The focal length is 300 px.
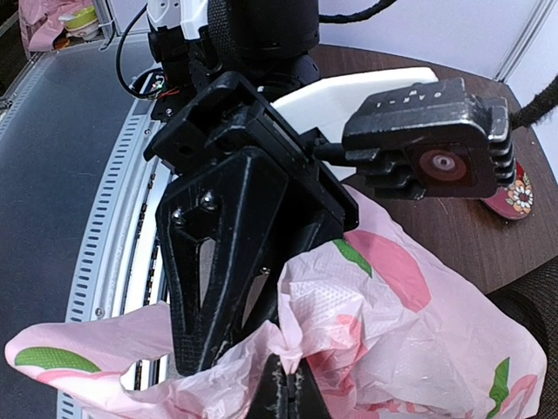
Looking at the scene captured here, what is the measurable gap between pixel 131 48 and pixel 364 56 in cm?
51.0

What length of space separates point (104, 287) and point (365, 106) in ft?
1.173

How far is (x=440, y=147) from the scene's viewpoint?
0.073 m

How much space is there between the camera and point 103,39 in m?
0.556

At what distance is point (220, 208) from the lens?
0.341 ft

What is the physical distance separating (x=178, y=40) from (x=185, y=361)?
0.427 meters

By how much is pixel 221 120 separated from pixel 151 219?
29.4 cm

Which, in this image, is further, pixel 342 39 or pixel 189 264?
pixel 342 39

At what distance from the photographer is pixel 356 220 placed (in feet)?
0.508

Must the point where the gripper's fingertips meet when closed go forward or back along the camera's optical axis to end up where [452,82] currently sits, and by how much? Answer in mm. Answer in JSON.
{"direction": "back", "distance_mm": 21}

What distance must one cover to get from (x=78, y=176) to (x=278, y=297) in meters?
0.430

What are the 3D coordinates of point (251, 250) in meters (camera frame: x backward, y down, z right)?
(-0.093, 0.014, -0.010)

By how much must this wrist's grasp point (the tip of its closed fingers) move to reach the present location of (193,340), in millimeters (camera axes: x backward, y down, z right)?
(6, -12, -30)

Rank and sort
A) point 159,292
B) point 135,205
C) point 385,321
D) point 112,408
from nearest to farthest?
point 112,408
point 385,321
point 159,292
point 135,205

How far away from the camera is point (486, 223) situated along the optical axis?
385mm

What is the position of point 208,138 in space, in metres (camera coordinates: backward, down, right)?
(-0.107, -0.026, -0.028)

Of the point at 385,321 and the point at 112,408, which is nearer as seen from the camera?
the point at 112,408

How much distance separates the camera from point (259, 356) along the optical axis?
8.6cm

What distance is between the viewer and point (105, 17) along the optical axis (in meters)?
0.505

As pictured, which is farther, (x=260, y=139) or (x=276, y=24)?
(x=276, y=24)

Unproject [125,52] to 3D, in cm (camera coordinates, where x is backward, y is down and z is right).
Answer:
(-52.6, -33.9, -34.8)

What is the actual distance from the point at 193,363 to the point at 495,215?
0.485 m

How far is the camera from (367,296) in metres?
0.101

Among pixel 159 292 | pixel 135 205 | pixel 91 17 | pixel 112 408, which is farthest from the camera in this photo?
pixel 91 17

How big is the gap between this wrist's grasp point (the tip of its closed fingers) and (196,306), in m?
0.039

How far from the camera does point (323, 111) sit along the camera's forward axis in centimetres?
11.3

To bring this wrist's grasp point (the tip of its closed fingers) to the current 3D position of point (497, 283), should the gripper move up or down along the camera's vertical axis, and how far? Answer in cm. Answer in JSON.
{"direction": "down", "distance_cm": 5.5}
